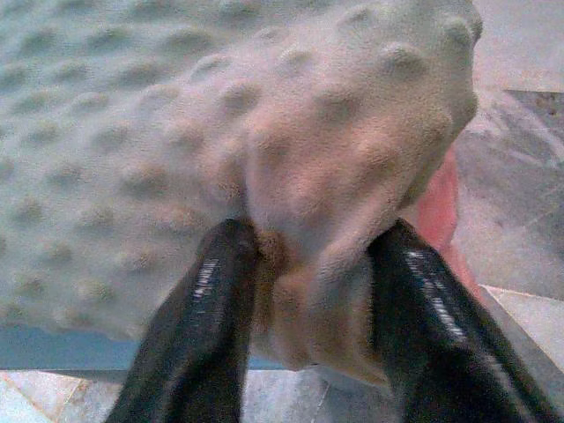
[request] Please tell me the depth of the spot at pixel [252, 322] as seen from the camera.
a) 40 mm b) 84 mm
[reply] b)
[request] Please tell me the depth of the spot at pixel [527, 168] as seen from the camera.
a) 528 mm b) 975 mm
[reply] a)
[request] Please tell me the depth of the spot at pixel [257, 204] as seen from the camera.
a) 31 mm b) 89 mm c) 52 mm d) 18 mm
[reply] b)
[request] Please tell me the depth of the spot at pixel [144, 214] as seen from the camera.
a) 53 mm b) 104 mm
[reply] b)
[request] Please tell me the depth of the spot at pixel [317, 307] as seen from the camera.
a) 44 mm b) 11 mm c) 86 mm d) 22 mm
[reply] c)
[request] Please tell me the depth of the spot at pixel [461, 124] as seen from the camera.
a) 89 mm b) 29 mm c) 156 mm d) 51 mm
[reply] a)
